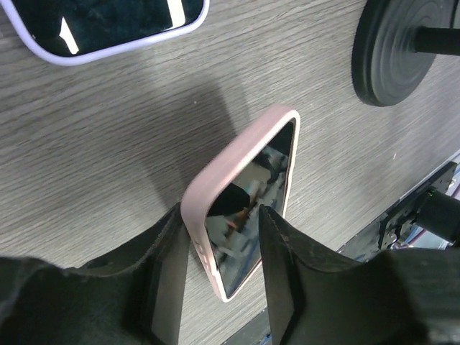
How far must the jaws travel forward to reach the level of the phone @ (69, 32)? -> Roughly 0.023 m.
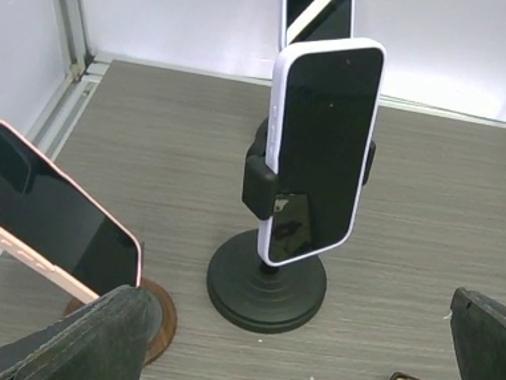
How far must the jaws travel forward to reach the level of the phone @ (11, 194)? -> Roughly 0.127 m.
